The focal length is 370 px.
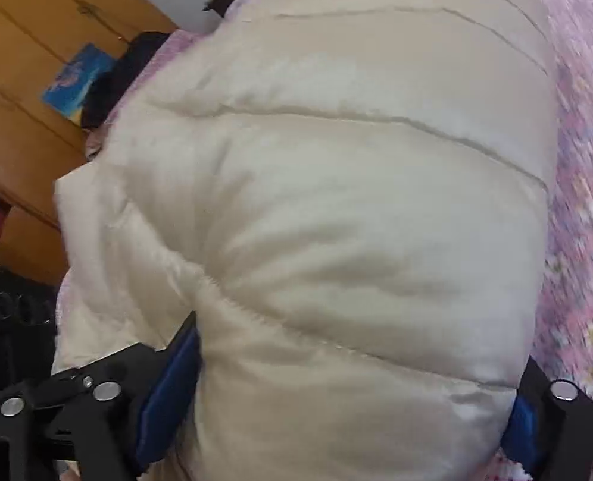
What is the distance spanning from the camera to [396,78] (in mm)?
96

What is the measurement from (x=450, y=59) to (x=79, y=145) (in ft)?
6.742

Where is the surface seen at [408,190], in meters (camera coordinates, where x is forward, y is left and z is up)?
(0.083, -0.026, 0.012)

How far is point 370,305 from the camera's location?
0.077 meters

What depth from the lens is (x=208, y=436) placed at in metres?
0.085

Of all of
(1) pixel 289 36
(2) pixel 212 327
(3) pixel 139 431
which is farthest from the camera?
(1) pixel 289 36

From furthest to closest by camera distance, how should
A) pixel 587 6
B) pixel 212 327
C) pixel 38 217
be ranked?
1. pixel 38 217
2. pixel 587 6
3. pixel 212 327

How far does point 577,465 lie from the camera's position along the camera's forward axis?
0.045 meters

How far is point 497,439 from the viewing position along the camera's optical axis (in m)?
0.073

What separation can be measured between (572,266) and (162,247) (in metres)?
0.151

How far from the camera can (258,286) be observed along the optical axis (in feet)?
0.292

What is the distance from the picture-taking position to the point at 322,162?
0.303ft

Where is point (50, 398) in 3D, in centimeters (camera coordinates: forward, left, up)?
(7.3, 6.4, -4.1)

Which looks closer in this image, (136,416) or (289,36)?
(136,416)

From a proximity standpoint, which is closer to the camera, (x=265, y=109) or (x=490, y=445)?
(x=490, y=445)

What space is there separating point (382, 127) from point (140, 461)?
0.327ft

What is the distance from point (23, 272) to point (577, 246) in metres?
2.051

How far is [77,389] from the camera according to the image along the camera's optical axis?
2.98 inches

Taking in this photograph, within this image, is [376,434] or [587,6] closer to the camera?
[376,434]

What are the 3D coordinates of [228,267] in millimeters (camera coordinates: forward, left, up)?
(97, 18, -7)

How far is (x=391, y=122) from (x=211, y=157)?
0.058m

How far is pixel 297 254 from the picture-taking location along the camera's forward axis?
86 mm

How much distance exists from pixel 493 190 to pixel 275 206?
56mm
